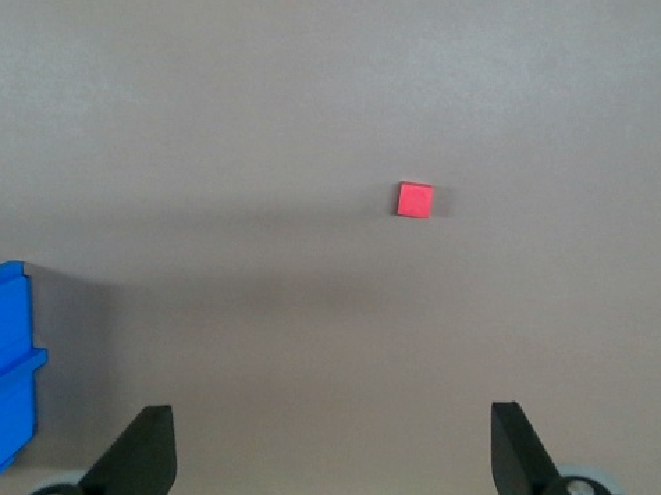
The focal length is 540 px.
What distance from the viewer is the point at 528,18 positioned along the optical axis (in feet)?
1.880

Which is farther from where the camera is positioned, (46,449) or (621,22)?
(46,449)

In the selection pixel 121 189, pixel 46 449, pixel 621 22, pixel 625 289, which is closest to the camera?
pixel 621 22

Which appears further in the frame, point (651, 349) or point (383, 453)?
point (383, 453)

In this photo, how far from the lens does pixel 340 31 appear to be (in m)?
0.602

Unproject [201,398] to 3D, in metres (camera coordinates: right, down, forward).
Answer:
(-0.167, 0.195, 0.724)

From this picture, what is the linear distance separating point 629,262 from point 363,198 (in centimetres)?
32.5

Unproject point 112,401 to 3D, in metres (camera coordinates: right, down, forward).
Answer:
(-0.287, 0.202, 0.742)

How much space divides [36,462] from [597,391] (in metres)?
0.748

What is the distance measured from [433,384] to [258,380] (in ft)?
0.733

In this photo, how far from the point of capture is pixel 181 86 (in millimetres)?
639

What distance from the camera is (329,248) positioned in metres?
0.659

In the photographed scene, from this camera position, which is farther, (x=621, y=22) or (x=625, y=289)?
(x=625, y=289)

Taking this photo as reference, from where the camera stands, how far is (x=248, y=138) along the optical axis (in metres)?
0.642

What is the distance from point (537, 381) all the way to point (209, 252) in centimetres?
43.8

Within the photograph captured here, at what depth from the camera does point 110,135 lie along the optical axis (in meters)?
0.663

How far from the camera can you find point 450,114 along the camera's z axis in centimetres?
60.7

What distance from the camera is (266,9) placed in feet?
1.993

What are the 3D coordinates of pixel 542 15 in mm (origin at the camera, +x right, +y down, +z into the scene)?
(236, -259, 570)

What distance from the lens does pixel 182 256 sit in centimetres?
68.5

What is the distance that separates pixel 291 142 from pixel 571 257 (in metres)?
0.360

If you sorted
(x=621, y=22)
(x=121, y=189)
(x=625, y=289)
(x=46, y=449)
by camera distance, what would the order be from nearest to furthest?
(x=621, y=22) < (x=625, y=289) < (x=121, y=189) < (x=46, y=449)

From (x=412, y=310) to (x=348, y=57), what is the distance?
311mm
